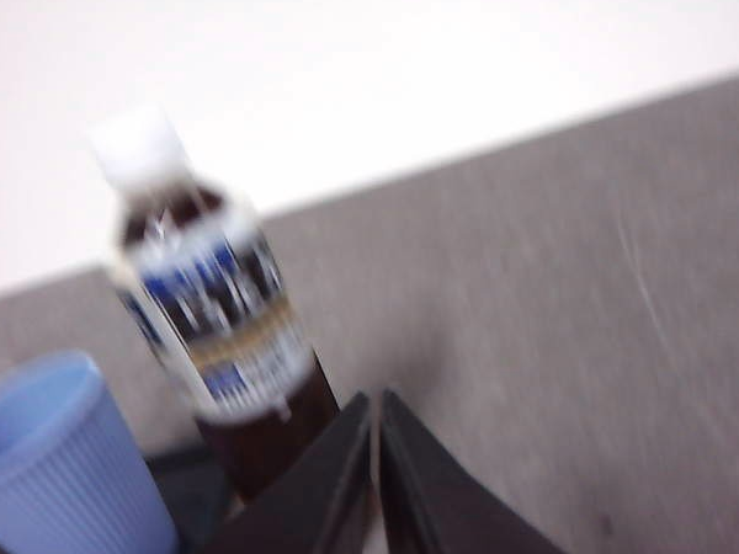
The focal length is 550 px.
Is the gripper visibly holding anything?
nothing that can be seen
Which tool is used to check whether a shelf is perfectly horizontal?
a spirit level
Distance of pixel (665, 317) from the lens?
Roughly 0.345 metres
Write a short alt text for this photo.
A blurry, tilted view of a dark bottle with a white cap beside a blue ribbed container, in front of a grey surface.
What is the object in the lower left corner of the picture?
a light blue ribbed cup or container
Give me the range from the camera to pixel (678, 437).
Roughly 0.271 metres
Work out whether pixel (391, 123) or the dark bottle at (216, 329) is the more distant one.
Pixel (391, 123)
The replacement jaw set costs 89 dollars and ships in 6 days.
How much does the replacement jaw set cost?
89 dollars
